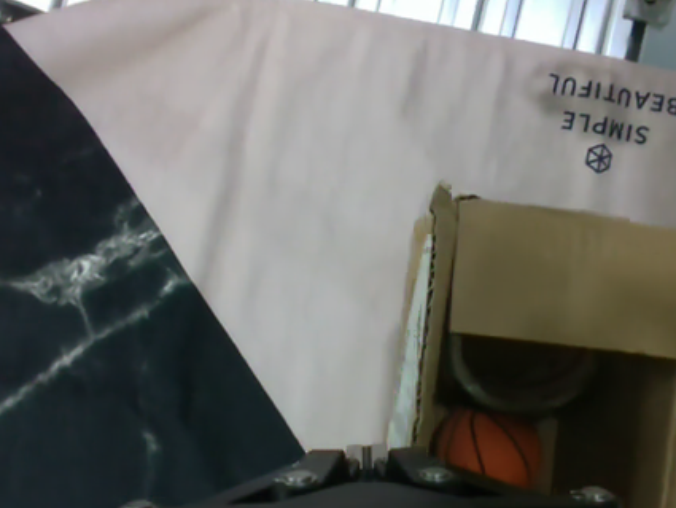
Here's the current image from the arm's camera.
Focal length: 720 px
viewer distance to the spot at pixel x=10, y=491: 45.2 centimetres
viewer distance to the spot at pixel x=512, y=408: 37.9 centimetres
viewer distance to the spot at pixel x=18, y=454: 45.3 centimetres
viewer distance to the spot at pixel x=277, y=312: 44.8 centimetres
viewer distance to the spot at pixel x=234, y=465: 44.6 centimetres
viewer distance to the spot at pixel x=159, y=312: 45.1 centimetres
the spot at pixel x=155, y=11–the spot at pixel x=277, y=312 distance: 19.6 centimetres
